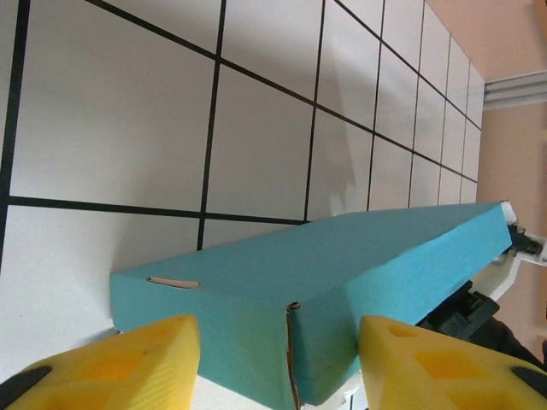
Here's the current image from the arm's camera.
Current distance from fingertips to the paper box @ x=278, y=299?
1.2 cm.
